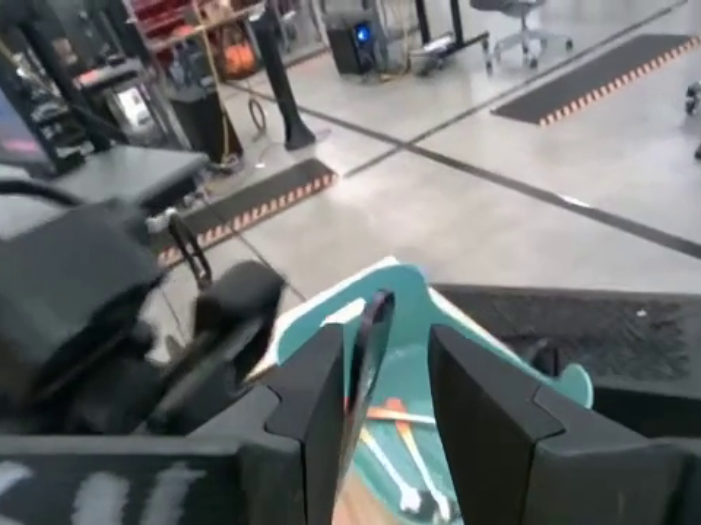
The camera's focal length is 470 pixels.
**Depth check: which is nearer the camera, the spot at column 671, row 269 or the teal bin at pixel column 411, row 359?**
The teal bin at pixel column 411, row 359.

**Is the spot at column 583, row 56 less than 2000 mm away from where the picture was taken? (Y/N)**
N.

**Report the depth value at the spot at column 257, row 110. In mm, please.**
Around 4271 mm.

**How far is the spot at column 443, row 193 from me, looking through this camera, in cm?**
Around 254.3 cm.

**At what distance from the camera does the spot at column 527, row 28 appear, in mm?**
Around 4061 mm.

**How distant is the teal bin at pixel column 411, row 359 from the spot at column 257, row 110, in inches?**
Around 161.6 in.

